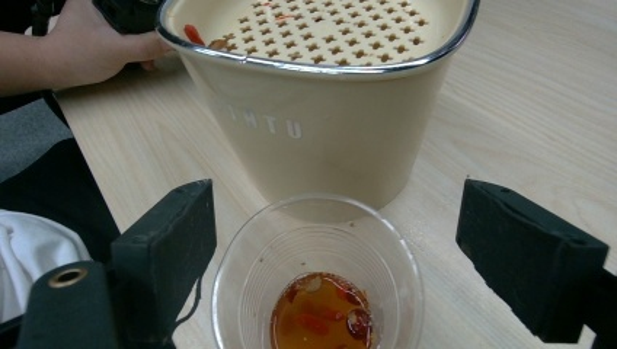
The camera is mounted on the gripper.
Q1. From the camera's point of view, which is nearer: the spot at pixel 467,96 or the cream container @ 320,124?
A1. The cream container @ 320,124

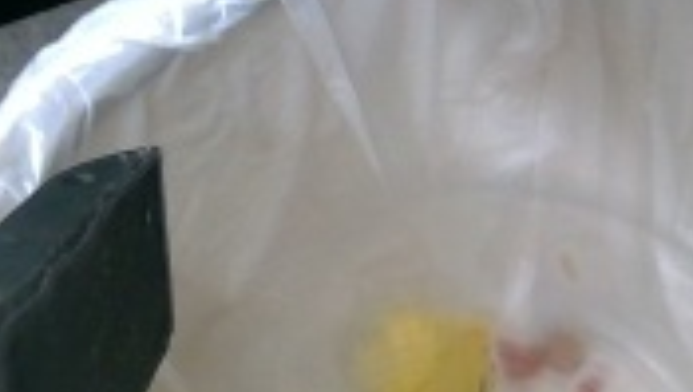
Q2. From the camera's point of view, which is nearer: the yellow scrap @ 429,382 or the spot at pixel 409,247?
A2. The yellow scrap @ 429,382

